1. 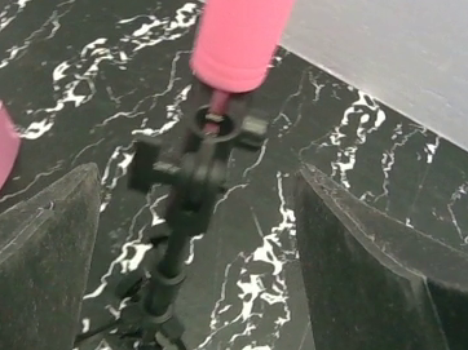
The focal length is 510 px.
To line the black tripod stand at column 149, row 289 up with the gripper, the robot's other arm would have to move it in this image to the right.
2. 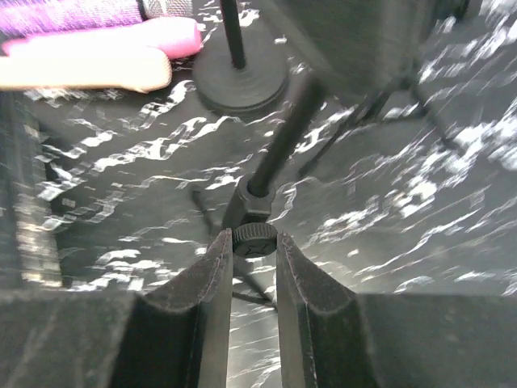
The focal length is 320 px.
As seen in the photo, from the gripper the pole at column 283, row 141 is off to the right.
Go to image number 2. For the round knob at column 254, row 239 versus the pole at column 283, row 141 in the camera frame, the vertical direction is down.
